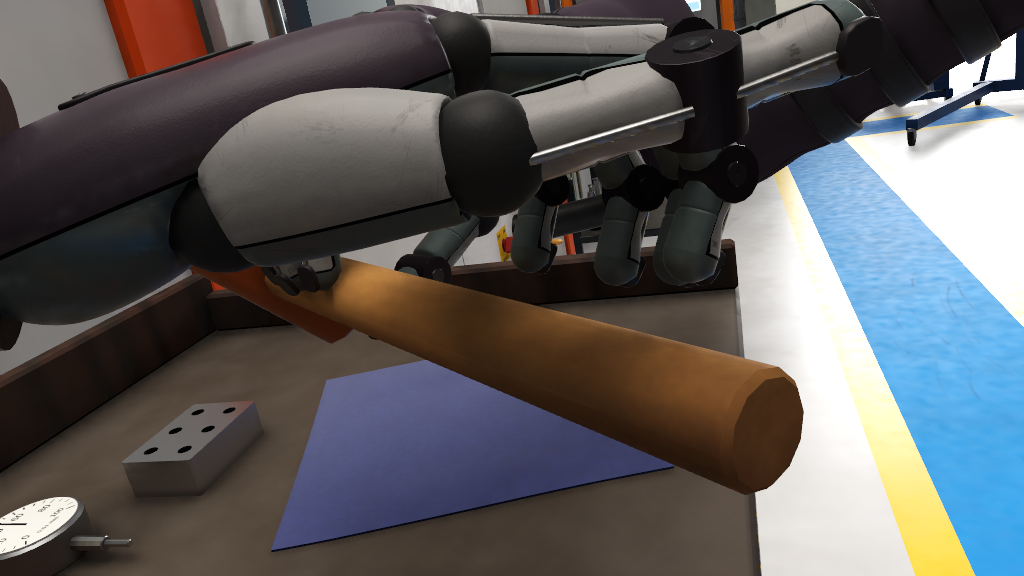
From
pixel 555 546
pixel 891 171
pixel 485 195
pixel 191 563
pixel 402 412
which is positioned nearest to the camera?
pixel 485 195

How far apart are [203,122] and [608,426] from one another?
0.097m

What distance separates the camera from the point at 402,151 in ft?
0.426

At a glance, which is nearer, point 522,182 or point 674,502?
point 522,182

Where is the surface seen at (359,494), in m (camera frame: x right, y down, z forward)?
(-0.087, 0.118, 0.436)

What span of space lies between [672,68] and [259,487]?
0.415m

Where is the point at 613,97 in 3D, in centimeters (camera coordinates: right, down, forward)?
(1.8, -3.3, 13.3)

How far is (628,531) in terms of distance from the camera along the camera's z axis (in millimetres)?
364

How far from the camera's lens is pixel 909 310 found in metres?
2.509

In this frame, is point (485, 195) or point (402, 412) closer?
point (485, 195)

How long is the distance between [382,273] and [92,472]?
0.394m

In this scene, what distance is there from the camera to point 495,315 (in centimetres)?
19.3

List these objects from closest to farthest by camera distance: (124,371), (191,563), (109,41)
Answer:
1. (191,563)
2. (124,371)
3. (109,41)

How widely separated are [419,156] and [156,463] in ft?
1.365

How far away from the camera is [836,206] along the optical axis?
149.37 inches

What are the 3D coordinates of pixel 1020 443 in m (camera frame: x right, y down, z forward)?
(1.160, 0.355, 1.739)

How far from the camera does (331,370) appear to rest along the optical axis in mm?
629

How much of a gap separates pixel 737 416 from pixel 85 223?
11.7 centimetres

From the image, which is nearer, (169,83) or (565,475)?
(169,83)

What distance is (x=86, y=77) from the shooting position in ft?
2.797

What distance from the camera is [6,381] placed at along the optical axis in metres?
0.563

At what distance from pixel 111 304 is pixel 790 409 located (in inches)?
5.08

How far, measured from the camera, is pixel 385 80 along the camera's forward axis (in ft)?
0.477
